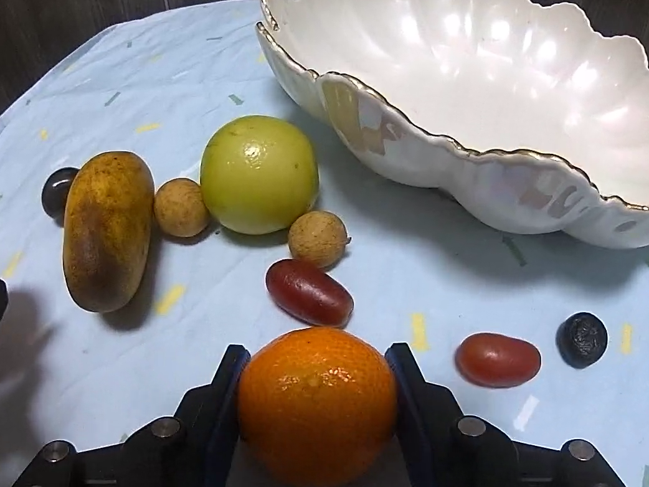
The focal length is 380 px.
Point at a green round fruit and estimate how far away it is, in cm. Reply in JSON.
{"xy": [256, 165], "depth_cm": 13.6}
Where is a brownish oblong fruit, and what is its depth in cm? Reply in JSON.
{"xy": [108, 208], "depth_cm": 11.6}
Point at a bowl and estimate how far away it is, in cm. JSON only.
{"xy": [485, 95], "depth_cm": 23.4}
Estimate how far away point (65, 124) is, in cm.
22.3
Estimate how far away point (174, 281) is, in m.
0.15
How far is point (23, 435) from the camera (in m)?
0.10
